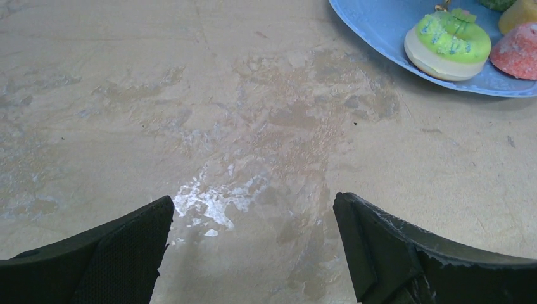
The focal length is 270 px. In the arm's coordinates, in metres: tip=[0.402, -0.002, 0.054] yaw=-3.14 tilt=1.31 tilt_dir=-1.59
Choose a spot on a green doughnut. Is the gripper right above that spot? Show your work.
Green doughnut: at (453, 38)
Going straight down, the gripper lands at: (256, 219)
Error right in the image ≈ 0.153 m
Error up in the image ≈ 0.137 m
Image right, in the arm's axes = (cos(yaw), sin(yaw)) = (cos(-3.14), sin(-3.14)) = (-1.000, -0.002)
Image up, in the arm's axes = (-sin(yaw), cos(yaw)) = (0.002, -1.000)
Move = error right × image right + error up × image up = 0.153 × (-1.000, -0.002) + 0.137 × (0.002, -1.000) = (-0.153, -0.137) m
Target = tip + move = (0.402, -0.002) + (-0.153, -0.137) = (0.249, -0.139) m
Length of the move = √((-0.153)² + (-0.137)²) = 0.205 m
Lined up (within 0.02 m)? 0.205 ≥ 0.02, so no
